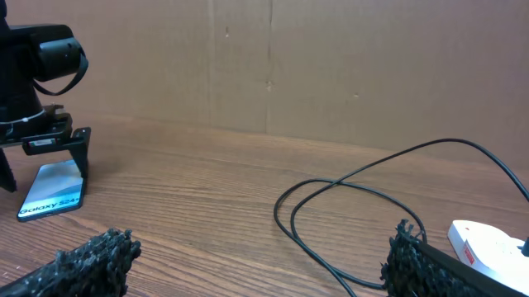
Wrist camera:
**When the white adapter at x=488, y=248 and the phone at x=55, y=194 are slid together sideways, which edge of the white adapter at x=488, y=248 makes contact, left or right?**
Left

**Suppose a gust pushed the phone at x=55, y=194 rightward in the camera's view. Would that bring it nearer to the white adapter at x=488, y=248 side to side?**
Yes

